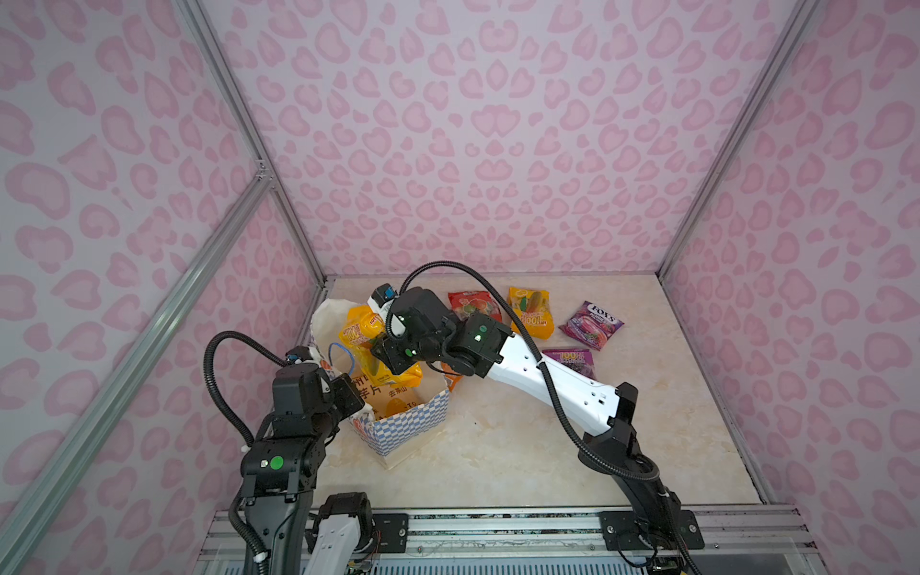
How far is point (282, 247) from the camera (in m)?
1.045
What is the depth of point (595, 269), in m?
1.260
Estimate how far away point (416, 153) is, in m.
0.943
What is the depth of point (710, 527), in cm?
76.5
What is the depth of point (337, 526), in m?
0.613
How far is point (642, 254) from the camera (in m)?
1.218
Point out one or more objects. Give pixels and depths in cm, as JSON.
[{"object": "aluminium base rail", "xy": [557, 538], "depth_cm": 74.5}]
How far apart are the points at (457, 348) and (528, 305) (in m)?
0.580
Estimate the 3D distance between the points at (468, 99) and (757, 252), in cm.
79.6
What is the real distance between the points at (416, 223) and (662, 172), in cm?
71.5
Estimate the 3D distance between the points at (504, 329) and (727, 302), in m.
0.800
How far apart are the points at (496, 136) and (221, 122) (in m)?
0.630
